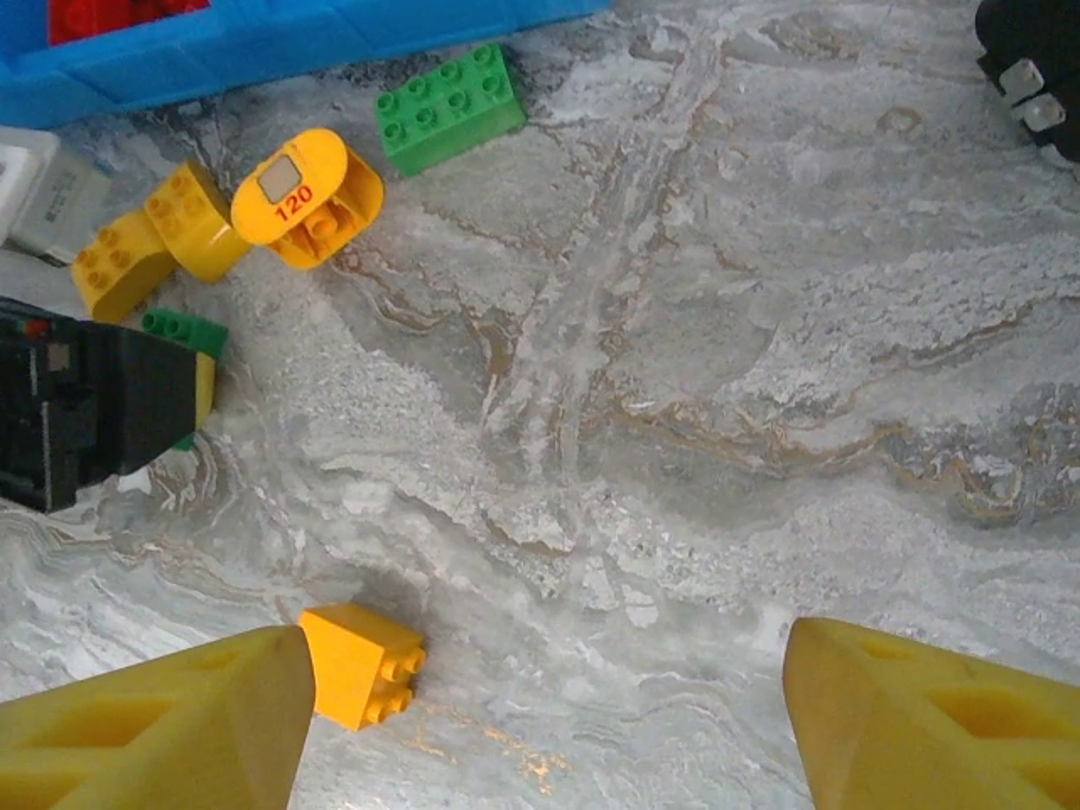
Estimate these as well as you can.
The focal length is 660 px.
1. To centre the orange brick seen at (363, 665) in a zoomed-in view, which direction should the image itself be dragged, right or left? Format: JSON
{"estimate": "right"}
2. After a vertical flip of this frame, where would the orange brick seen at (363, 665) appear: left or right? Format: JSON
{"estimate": "left"}
